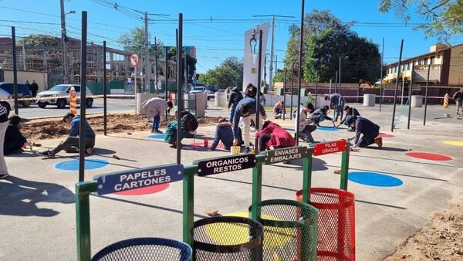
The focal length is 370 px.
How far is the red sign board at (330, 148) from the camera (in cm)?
375.0
